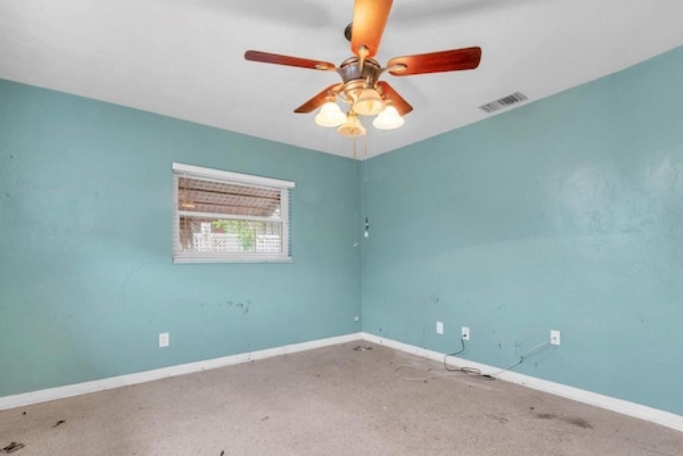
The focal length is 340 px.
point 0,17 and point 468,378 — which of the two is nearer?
point 0,17

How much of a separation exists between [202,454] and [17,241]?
2074 mm

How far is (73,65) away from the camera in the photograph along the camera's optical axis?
237cm

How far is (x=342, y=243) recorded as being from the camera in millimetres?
4328

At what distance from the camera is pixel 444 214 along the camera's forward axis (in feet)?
11.7

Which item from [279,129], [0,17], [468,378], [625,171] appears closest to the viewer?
[0,17]

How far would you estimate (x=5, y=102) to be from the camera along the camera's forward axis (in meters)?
2.51

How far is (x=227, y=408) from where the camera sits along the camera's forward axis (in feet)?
7.65

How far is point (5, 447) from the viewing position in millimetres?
1821

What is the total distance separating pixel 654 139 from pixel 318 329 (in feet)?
11.1

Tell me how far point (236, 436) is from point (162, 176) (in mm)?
2268

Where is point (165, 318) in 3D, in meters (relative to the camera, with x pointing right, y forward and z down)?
(-1.58, 3.01, 0.82)

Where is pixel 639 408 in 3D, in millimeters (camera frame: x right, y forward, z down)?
(1978, 2215, 1208)

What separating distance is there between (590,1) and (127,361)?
12.9 ft

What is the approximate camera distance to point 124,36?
6.87 ft

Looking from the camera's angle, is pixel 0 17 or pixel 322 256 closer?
pixel 0 17

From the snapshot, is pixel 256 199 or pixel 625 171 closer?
pixel 625 171

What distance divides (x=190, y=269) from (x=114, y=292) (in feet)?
2.04

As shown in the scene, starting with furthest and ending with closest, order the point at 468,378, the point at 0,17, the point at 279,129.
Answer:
the point at 279,129
the point at 468,378
the point at 0,17

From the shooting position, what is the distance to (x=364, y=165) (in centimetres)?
458

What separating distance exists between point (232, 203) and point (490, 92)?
8.42ft

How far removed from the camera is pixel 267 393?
8.57 ft

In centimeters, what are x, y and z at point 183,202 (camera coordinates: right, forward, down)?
(-151, 328, -23)
